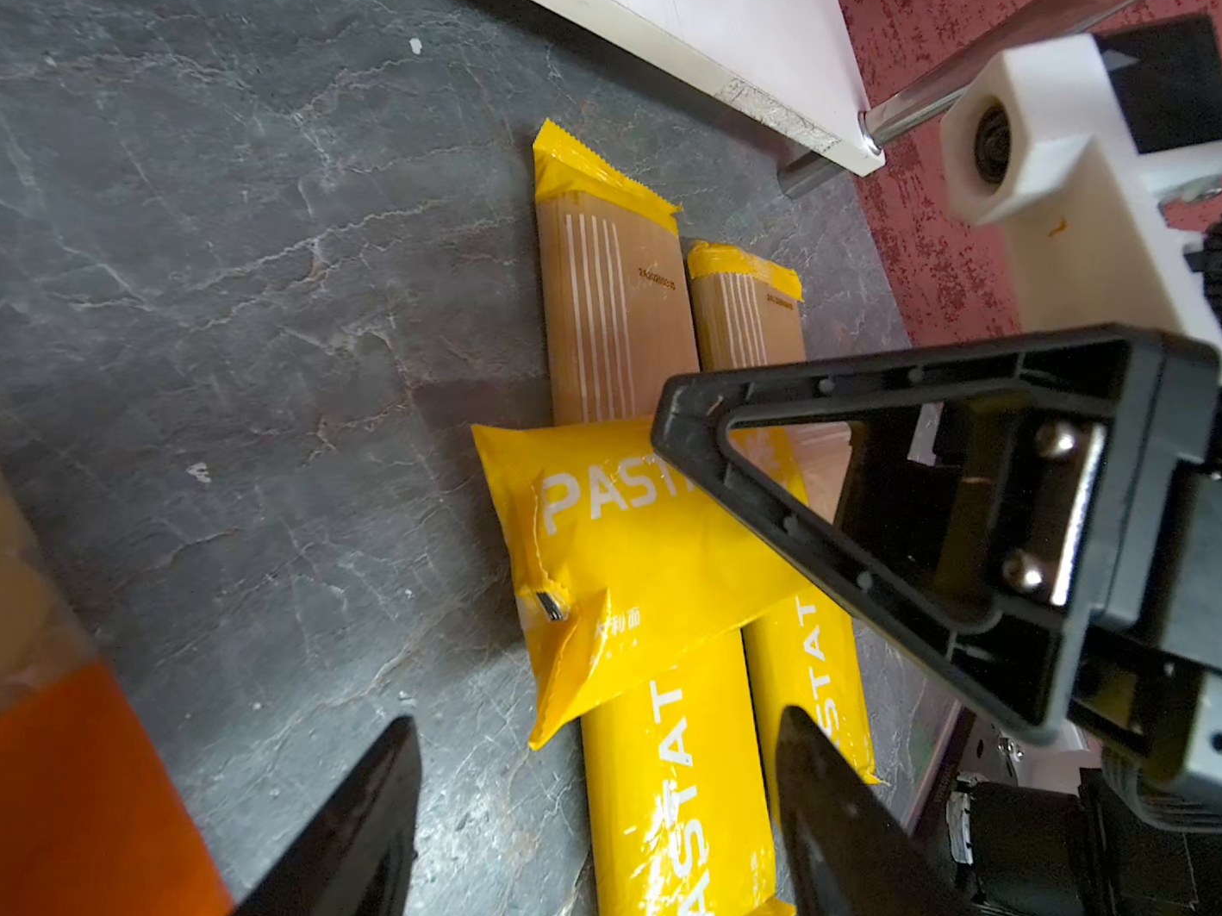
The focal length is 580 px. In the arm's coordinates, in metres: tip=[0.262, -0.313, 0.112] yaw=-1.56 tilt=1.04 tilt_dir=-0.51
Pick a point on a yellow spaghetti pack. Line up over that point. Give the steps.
Yellow spaghetti pack: at (642, 570)
Where the gripper would land: (357, 712)
Offset right in the picture ≈ 0.061 m
Offset up in the picture ≈ 0.036 m
Picture right, in the arm's axes = (cos(yaw), sin(yaw)) = (cos(-1.56), sin(-1.56)) = (0.011, -1.000)
Picture up, in the arm's axes = (-sin(yaw), cos(yaw)) = (1.000, 0.011)
Move = offset right × picture right + offset up × picture up = 0.061 × (0.011, -1.000) + 0.036 × (1.000, 0.011) = (0.037, -0.061) m
New position = tip + move = (0.262, -0.313) + (0.037, -0.061) = (0.299, -0.374) m
Distance to move = √(0.037² + (-0.061)²) = 0.071 m
Lined up already (within 0.02 m)? 0.071 ≥ 0.02, so no
